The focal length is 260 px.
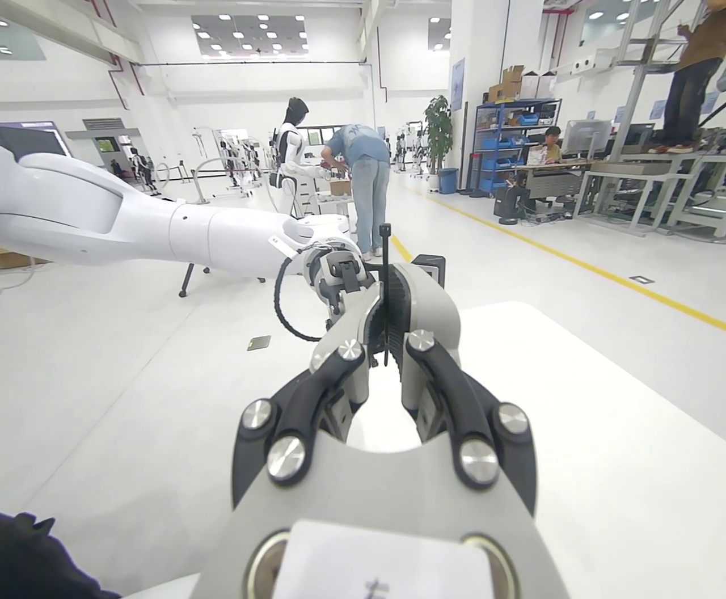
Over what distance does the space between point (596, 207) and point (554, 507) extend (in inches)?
175.61

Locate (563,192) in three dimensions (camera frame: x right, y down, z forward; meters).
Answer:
(2.504, -1.237, 3.535)

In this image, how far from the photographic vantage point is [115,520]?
33.21 inches

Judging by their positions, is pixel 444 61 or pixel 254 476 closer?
pixel 254 476

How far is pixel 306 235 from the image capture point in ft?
1.12

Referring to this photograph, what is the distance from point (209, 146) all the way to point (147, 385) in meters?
5.95

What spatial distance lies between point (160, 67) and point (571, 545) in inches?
311.16

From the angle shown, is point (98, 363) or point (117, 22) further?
point (117, 22)

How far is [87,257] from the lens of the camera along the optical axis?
0.977ft

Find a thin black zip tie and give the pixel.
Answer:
(385,243)

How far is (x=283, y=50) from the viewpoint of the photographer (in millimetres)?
5357

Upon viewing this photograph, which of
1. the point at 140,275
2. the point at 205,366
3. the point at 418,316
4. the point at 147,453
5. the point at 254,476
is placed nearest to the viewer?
the point at 254,476

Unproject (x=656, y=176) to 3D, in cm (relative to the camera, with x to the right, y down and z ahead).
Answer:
(293.7, -112.6, 273.1)

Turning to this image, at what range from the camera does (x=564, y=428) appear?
39.6cm

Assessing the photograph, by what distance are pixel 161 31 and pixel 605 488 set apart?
8094mm

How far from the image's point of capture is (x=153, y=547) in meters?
0.78

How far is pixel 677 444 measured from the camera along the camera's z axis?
363 millimetres

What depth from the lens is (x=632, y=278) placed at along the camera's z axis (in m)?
2.08
